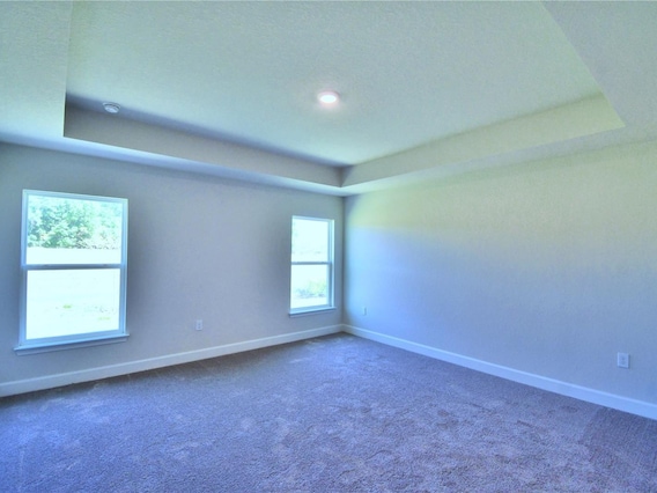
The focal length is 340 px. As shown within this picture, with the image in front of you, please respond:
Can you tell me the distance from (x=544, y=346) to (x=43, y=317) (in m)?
4.83

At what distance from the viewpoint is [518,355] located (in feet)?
11.6

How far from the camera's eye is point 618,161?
2918 millimetres

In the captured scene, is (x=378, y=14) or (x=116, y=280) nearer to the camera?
(x=378, y=14)

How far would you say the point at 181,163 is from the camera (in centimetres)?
369

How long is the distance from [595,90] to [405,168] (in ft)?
6.13

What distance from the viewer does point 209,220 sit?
4264mm

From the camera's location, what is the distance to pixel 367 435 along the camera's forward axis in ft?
8.07

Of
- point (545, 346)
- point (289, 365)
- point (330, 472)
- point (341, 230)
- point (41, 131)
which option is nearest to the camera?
point (330, 472)

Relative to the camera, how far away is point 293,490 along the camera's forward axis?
190cm

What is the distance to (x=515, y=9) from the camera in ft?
5.38

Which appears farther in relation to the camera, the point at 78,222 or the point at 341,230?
the point at 341,230

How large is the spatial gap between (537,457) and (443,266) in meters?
2.32

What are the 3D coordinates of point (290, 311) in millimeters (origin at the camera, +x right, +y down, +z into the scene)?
(-546, 958, 5028)

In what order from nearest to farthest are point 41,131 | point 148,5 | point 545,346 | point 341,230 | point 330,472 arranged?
point 148,5 → point 330,472 → point 41,131 → point 545,346 → point 341,230

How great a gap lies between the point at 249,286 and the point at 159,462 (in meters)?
2.59

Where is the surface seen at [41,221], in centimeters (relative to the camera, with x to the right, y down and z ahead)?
(-271, -23, 327)

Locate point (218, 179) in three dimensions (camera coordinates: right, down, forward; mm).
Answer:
(-1377, -830, 4306)

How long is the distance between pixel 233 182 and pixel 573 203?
12.3 feet

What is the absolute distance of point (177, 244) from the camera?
158 inches

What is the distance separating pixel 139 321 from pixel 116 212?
1.20 metres

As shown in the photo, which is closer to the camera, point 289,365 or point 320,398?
point 320,398

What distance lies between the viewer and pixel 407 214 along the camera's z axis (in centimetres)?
465
